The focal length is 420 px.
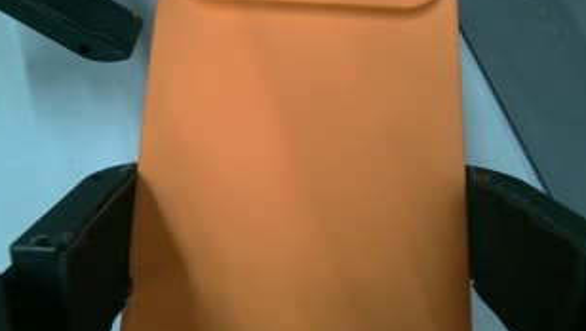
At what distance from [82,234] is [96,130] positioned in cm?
9.4

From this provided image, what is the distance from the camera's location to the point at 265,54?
0.086 meters

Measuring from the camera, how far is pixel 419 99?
3.43 inches

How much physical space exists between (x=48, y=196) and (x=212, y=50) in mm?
92

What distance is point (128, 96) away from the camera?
146mm

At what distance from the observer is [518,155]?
0.151 m

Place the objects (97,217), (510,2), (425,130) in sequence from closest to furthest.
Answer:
(97,217), (425,130), (510,2)

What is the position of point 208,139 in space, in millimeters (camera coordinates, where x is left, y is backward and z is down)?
(17, -83, -5)

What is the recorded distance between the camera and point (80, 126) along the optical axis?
0.467 ft

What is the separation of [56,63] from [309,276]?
12.8cm

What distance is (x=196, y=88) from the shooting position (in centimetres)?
8.4

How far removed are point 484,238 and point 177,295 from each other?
5.9cm

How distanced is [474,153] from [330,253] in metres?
0.092

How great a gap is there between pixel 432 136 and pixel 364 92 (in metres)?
0.016

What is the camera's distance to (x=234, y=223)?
81mm

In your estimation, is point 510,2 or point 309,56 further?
point 510,2

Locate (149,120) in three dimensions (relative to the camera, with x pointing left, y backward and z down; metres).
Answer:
(0.030, -0.083, -0.009)

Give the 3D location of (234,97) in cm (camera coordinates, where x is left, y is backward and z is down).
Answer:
(1.2, -8.4, -1.4)

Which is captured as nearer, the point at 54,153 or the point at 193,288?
the point at 193,288

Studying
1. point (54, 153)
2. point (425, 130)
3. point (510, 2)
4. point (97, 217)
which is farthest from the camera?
point (510, 2)

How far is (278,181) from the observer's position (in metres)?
0.082

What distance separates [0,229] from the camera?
5.24 inches
